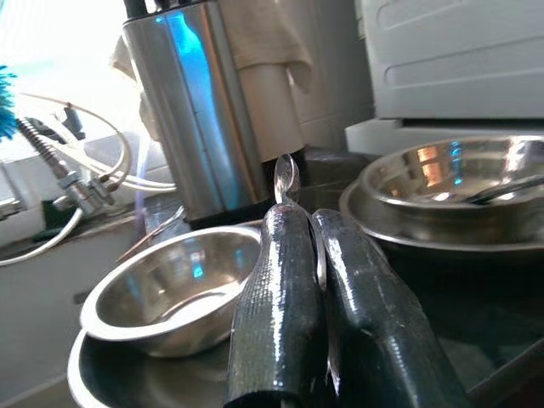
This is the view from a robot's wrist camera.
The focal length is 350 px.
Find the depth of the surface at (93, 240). about 52.2 centimetres
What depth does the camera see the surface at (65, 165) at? about 40.4 centimetres
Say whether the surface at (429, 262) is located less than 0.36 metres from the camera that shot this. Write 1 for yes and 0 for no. 1
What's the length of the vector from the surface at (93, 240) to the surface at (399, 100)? about 52.6 centimetres
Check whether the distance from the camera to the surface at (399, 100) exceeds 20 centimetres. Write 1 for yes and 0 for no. 1
